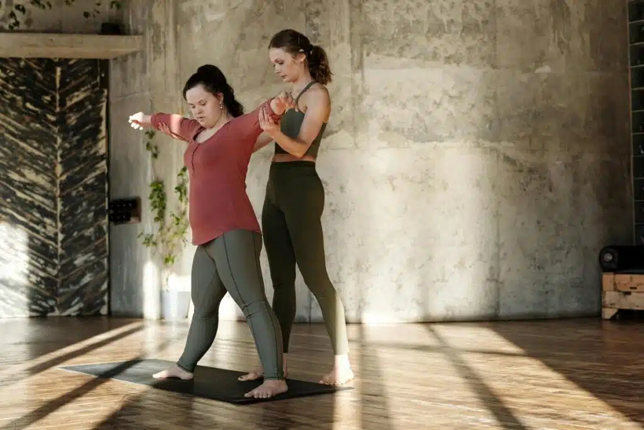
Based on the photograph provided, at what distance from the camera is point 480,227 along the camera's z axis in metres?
7.66

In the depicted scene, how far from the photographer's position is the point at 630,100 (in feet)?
26.7

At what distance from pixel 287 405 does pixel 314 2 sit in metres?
4.87

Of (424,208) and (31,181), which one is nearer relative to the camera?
(424,208)

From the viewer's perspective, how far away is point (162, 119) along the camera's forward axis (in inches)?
169

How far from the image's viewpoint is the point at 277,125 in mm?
3615

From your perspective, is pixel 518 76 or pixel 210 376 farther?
pixel 518 76

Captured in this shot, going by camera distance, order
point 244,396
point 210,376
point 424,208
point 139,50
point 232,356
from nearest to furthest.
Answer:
point 244,396 < point 210,376 < point 232,356 < point 424,208 < point 139,50

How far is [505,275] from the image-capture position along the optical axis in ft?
25.2

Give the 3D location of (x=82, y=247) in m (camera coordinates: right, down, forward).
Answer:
(-2.38, 0.32, 9.52)

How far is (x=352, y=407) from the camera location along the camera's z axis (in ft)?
11.2

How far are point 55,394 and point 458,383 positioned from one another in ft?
5.48

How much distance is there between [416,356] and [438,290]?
2.42 metres

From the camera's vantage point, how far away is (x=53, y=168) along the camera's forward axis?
951cm

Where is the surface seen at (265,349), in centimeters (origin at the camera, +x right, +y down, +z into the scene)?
(-22, 53, 375)

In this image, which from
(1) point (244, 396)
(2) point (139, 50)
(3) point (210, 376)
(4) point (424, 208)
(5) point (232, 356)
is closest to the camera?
(1) point (244, 396)

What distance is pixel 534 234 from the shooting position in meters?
7.76

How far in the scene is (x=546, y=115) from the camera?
25.7ft

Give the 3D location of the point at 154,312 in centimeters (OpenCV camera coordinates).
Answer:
(-154, 90, 880)

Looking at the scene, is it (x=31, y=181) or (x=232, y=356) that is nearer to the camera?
(x=232, y=356)

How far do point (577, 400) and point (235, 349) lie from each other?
8.91ft

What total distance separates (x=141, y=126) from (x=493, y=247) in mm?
3994

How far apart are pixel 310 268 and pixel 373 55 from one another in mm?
3930
